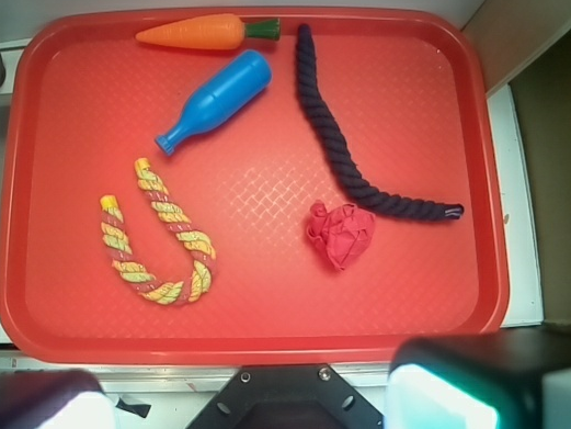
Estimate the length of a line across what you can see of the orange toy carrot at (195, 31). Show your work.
True size ≈ 12.2 cm
Edge pixels: (141, 31), (278, 31)
Size in the image = 278 − 141 = 137 px
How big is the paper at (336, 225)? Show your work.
True size ≈ 5.3 cm
Edge pixels: (314, 203), (363, 252)
Size in the image = √((363 − 314)² + (252 − 203)²) = 69 px
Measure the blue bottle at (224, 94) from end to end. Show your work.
True size ≈ 11.5 cm
Edge pixels: (160, 147), (266, 60)
Size in the image = √((266 − 160)² + (147 − 60)²) = 137 px
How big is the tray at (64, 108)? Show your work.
True size ≈ 41.7 cm
Edge pixels: (3, 187), (497, 187)
Size in the image = 497 − 3 = 494 px
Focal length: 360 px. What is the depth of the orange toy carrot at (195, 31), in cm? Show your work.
Distance = focal length × true size / size in the image = 360 × 12.2 / 137 = 32.1 cm
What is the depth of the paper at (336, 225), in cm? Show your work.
Distance = focal length × true size / size in the image = 360 × 5.3 / 69 = 27.7 cm
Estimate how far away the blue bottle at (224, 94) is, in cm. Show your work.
Distance = focal length × true size / size in the image = 360 × 11.5 / 137 = 30.2 cm
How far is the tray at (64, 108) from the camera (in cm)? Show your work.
Distance = focal length × true size / size in the image = 360 × 41.7 / 494 = 30.4 cm
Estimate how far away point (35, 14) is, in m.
0.309
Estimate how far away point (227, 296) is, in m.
0.295
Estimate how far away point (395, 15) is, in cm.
32.1
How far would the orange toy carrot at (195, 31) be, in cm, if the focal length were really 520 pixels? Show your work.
Distance = focal length × true size / size in the image = 520 × 12.2 / 137 = 46.3 cm
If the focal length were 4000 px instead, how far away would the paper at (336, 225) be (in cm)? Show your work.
Distance = focal length × true size / size in the image = 4000 × 5.3 / 69 = 307.2 cm
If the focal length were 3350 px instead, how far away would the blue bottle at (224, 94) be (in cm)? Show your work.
Distance = focal length × true size / size in the image = 3350 × 11.5 / 137 = 281.2 cm
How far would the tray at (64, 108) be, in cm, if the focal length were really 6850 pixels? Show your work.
Distance = focal length × true size / size in the image = 6850 × 41.7 / 494 = 578.2 cm
